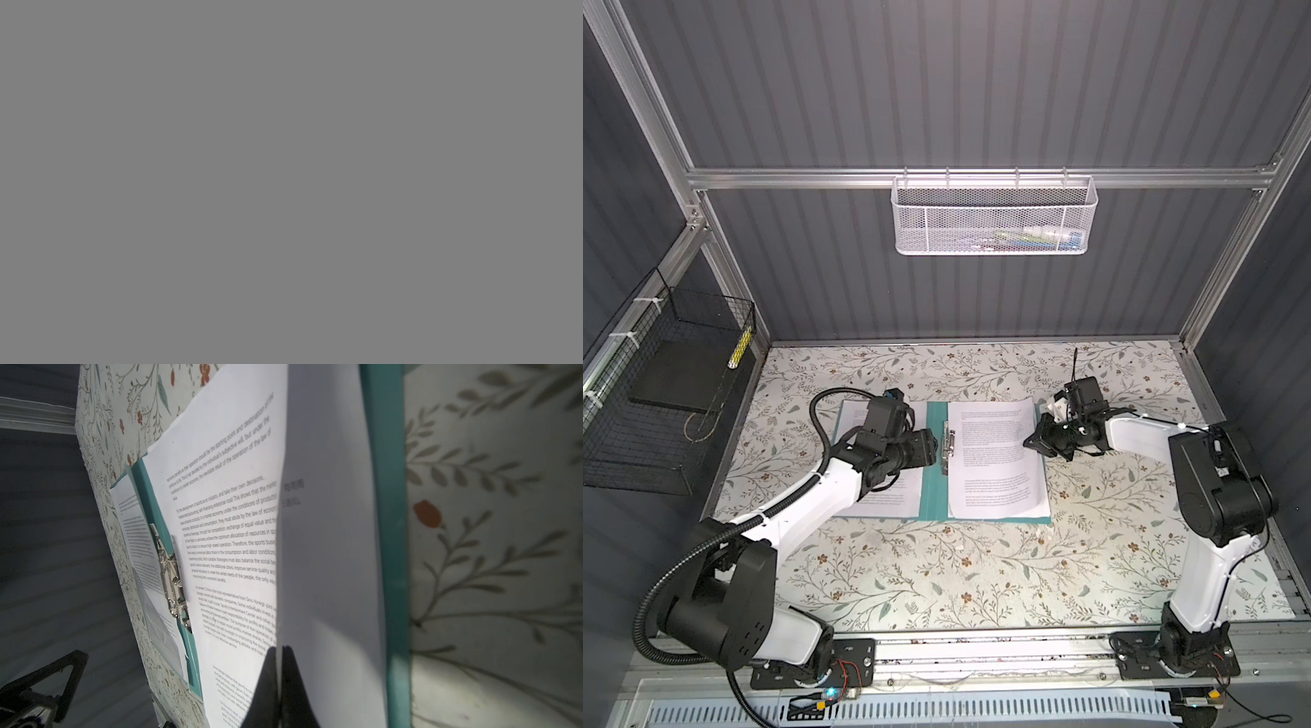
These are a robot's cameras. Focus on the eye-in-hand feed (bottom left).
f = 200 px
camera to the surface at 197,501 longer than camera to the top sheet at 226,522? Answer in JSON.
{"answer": true}
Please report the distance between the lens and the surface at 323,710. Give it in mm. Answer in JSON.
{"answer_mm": 119}
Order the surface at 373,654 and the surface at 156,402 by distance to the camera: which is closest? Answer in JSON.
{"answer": "surface at 373,654"}
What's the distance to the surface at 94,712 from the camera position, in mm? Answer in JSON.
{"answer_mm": 568}
